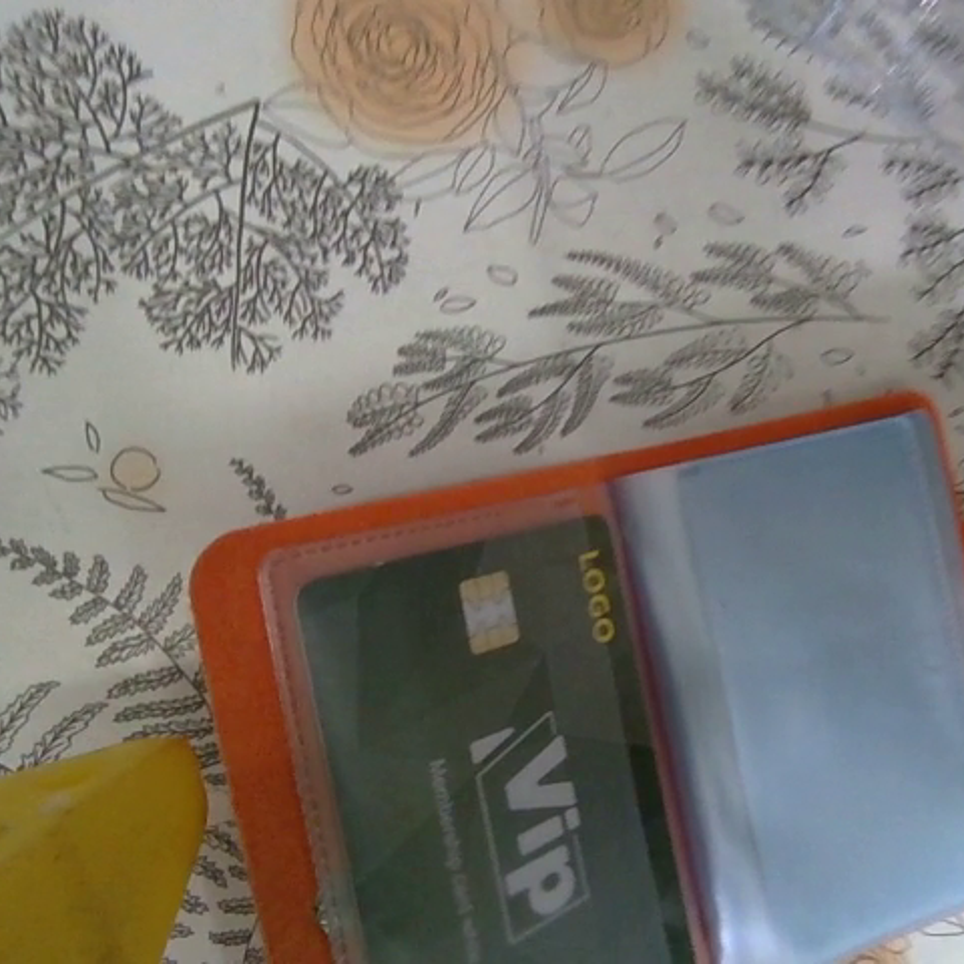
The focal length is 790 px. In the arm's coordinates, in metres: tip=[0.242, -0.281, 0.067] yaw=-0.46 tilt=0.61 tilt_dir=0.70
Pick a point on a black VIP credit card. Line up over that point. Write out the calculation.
Black VIP credit card: pixel (470, 786)
Going straight down, the gripper lands at: (543, 726)
Error right in the picture ≈ -0.012 m
Error up in the picture ≈ -0.007 m
Picture right, in the arm's axes = (cos(yaw), sin(yaw)) = (cos(-0.46), sin(-0.46)) = (0.896, -0.444)
Picture up, in the arm's axes = (-sin(yaw), cos(yaw)) = (0.444, 0.896)
Move = error right × picture right + error up × picture up = -0.012 × (0.896, -0.444) + (-0.007) × (0.444, 0.896) = (-0.014, -0.001) m
Goal = tip + move = (0.242, -0.281) + (-0.014, -0.001) = (0.228, -0.282) m
Length of the move = √((-0.014)² + (-0.001)²) = 0.014 m
Lined up before the move (within 0.02 m)? 0.014 < 0.02, so yes
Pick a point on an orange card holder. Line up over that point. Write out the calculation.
Orange card holder: pixel (229, 665)
Going straight down, the gripper lands at: (543, 726)
Error right in the picture ≈ -0.046 m
Error up in the picture ≈ 0.011 m
Picture right, in the arm's axes = (cos(yaw), sin(yaw)) = (cos(-0.46), sin(-0.46)) = (0.896, -0.444)
Picture up, in the arm's axes = (-sin(yaw), cos(yaw)) = (0.444, 0.896)
Move = error right × picture right + error up × picture up = -0.046 × (0.896, -0.444) + 0.011 × (0.444, 0.896) = (-0.036, 0.030) m
Goal = tip + move = (0.242, -0.281) + (-0.036, 0.030) = (0.206, -0.251) m
Length of the move = √((-0.036)² + 0.030²) = 0.047 m
Lined up before the move (within 0.02 m)? 0.047 ≥ 0.02, so no
